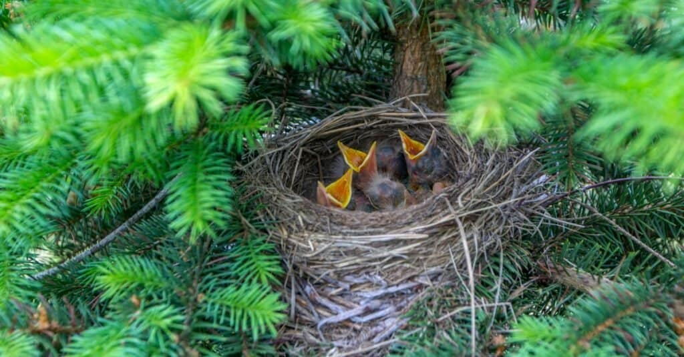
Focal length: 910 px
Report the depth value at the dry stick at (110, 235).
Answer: Its depth is about 43.4 cm.
